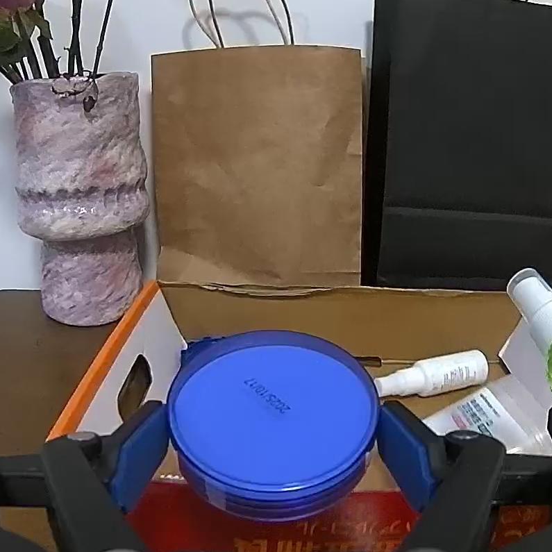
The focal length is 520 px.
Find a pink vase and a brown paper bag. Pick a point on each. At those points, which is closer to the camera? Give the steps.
Pink vase: at (78, 151), depth ≈ 41.7 cm
Brown paper bag: at (256, 129), depth ≈ 47.0 cm
Depths: 41.7 < 47.0
Closer: pink vase
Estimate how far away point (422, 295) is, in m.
0.41
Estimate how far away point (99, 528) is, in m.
0.07
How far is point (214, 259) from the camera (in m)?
0.51
